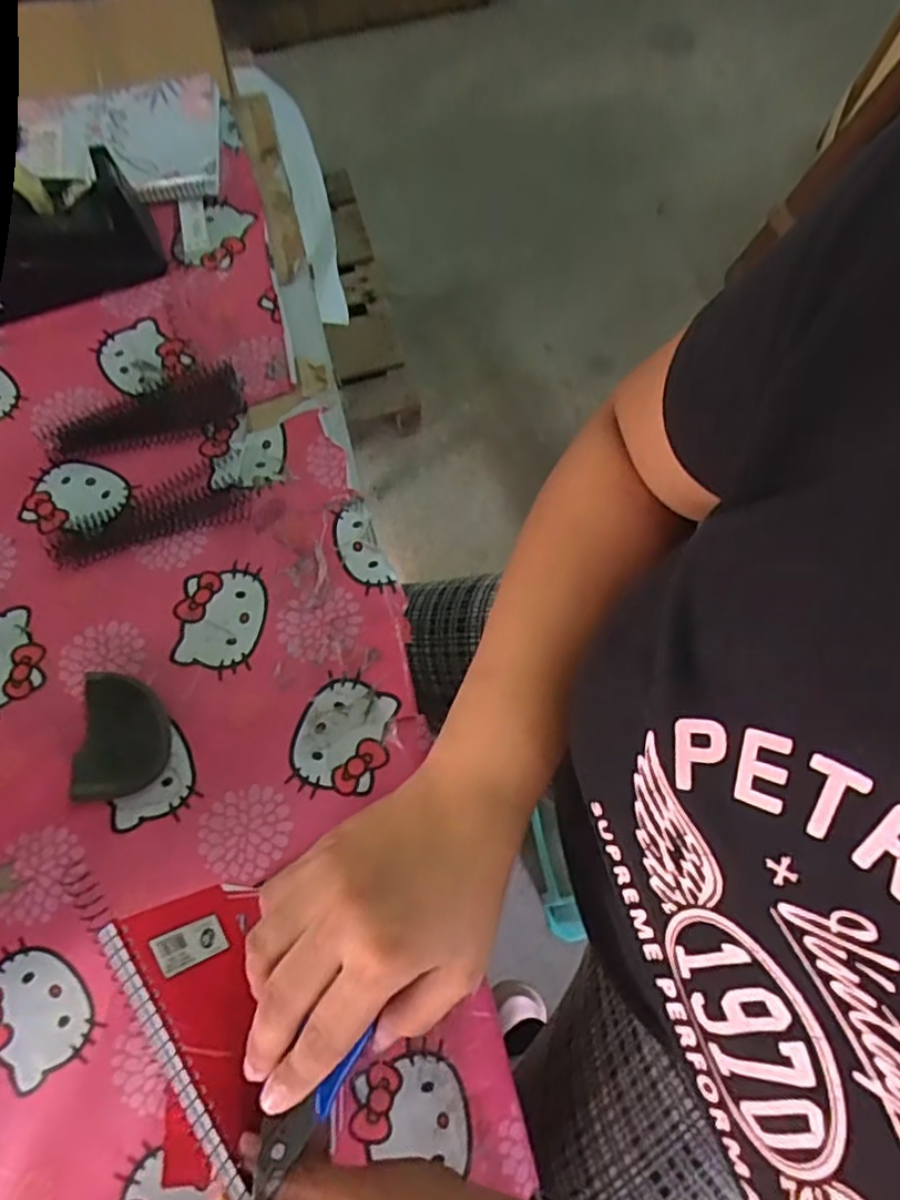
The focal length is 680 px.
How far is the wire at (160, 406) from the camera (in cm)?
59.5
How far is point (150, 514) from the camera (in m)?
0.56
